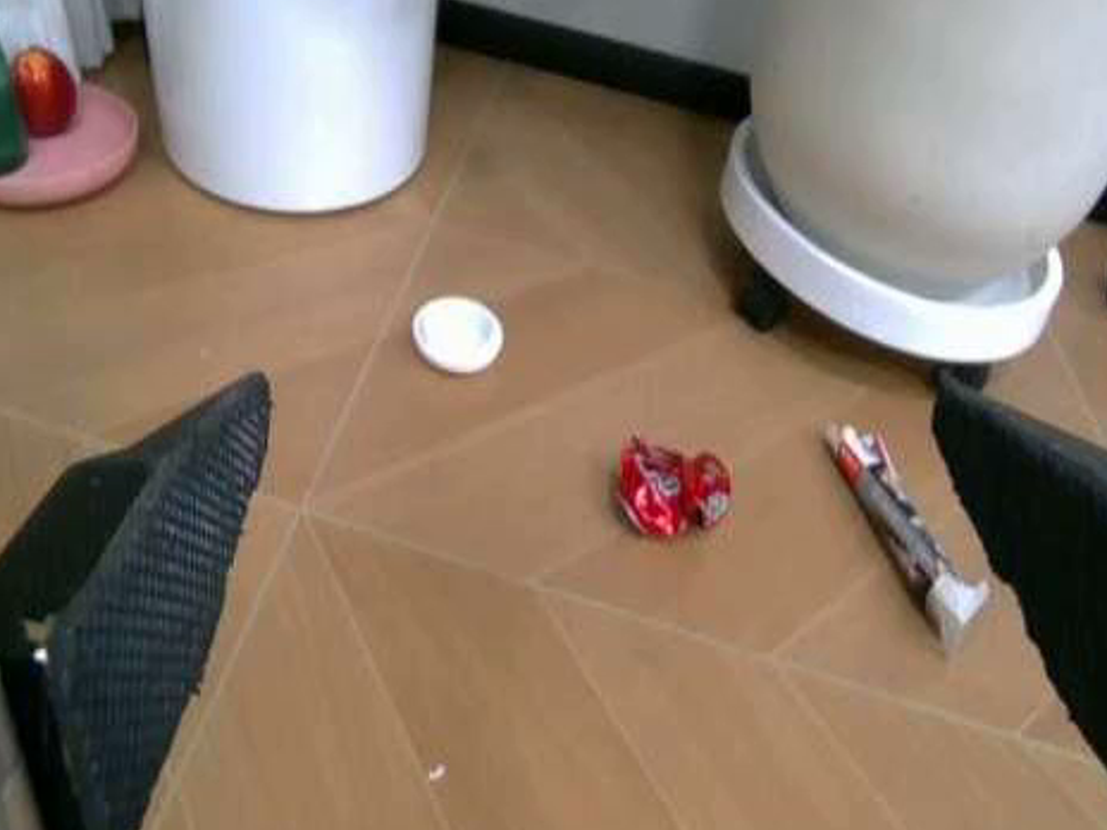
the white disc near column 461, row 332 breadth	9.7 cm.
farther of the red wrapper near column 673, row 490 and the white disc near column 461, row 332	The white disc.
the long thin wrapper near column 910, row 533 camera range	67.6 cm.
